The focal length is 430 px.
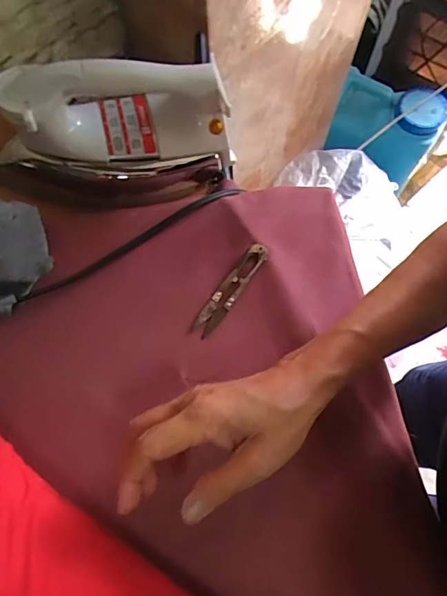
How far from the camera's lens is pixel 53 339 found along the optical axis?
359 mm

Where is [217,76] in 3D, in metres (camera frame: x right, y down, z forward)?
(-0.005, -0.198, 0.383)

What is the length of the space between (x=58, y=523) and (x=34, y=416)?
3.99 inches

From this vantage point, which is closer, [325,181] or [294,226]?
[294,226]

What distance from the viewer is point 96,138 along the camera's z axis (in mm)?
406

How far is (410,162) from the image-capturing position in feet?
3.434

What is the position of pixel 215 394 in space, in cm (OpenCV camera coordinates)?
(-0.5, 6.2, 27.6)

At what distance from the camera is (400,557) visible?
343mm

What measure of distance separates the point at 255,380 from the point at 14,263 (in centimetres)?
22.0

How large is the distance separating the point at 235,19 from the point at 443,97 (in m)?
0.744

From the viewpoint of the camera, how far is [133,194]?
0.452 metres

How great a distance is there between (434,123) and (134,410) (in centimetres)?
100.5

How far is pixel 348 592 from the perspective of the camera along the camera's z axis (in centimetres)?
33.2

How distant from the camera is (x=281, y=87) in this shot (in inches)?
28.65

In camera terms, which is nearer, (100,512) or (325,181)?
(100,512)

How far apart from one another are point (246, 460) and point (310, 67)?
0.694 meters

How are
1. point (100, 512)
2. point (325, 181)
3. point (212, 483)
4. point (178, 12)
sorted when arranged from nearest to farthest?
1. point (212, 483)
2. point (100, 512)
3. point (178, 12)
4. point (325, 181)

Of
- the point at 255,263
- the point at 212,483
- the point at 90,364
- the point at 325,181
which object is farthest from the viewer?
the point at 325,181

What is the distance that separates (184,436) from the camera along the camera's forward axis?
0.855ft

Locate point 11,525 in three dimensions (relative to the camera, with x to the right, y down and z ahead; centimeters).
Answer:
(-12.6, 13.5, 25.3)

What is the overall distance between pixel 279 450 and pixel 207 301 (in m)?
0.163

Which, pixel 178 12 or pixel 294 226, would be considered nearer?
pixel 294 226

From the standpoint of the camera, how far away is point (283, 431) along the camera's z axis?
10.41 inches
